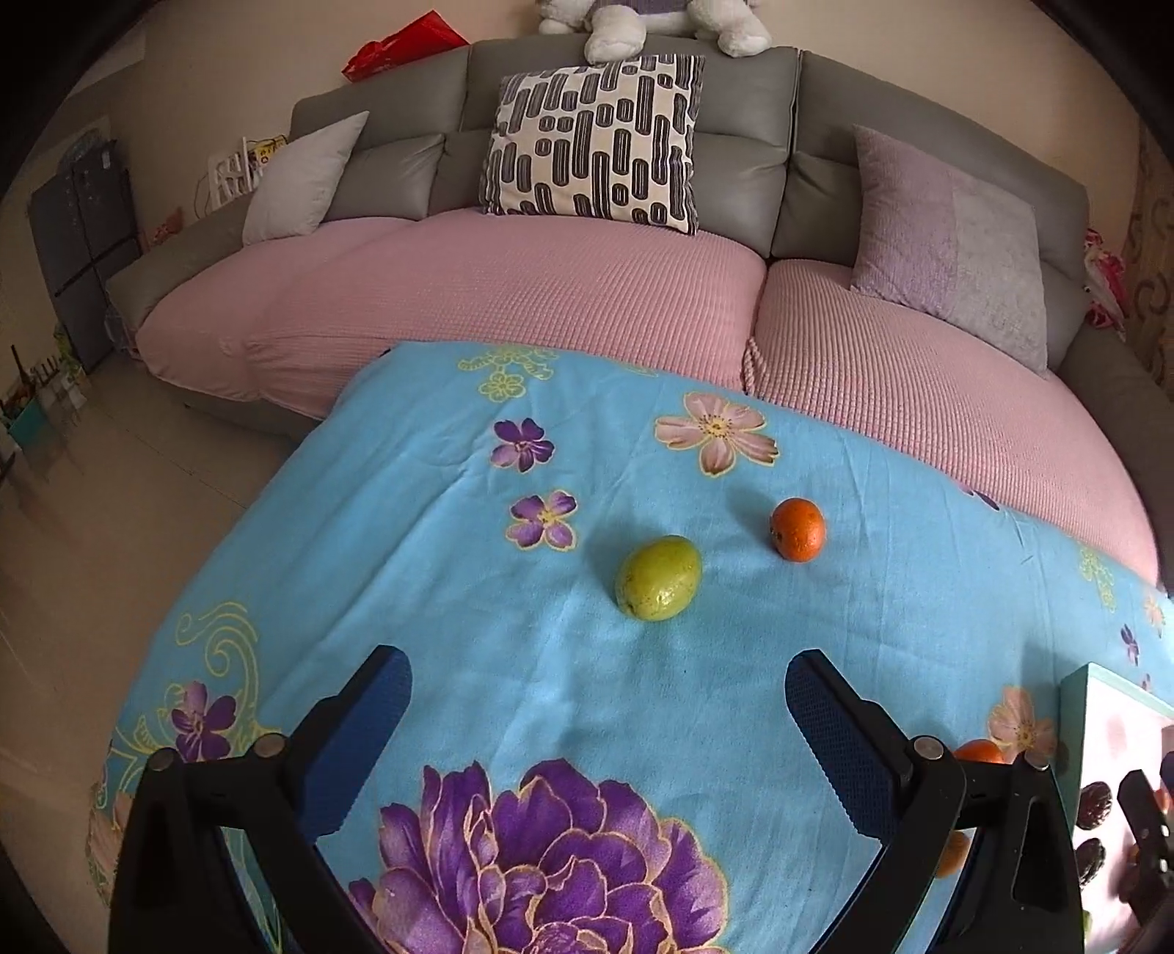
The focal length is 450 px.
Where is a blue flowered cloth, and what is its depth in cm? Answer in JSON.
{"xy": [588, 776], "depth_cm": 17.3}
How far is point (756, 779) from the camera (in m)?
0.17
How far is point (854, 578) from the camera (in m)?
0.24
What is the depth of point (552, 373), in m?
0.34
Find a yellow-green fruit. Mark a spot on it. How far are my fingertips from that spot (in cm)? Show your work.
Where the fingertips would meet: at (593, 634), depth ~ 13.1 cm
Yellow-green fruit: at (658, 581), depth ~ 21.2 cm
Forward = object depth - fingertip depth = 21.2 - 13.1 = 8.1 cm
Right of the fingertips ~ 3.1 cm
Down from the fingertips ~ -0.4 cm
Straight-line distance = sqrt(forward**2 + right**2 + down**2) = sqrt(8.1**2 + 3.1**2 + (-0.4)**2) = 8.7 cm
